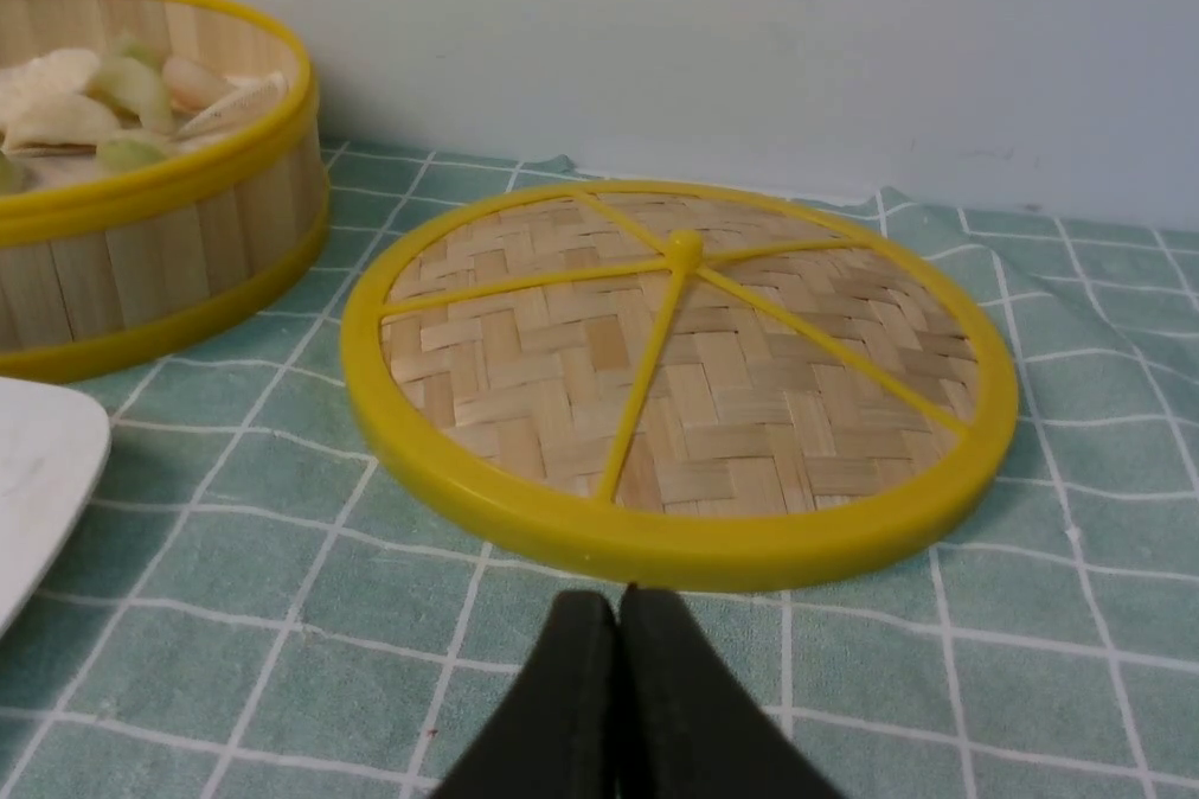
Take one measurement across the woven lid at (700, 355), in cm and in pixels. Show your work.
True size ~ 20.8 cm
Opposite edges: (382, 318), (978, 389)
Apparent size = sqrt((978 - 382)**2 + (389 - 318)**2) = 600 px
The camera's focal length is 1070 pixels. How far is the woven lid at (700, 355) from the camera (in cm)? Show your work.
Depth = focal length * true size / apparent size = 1070 * 20.8 / 600 = 37.1 cm
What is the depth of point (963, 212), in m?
0.538
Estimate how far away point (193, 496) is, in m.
0.329
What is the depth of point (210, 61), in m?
0.513
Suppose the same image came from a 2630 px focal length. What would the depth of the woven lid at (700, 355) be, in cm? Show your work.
Depth = focal length * true size / apparent size = 2630 * 20.8 / 600 = 91.2 cm
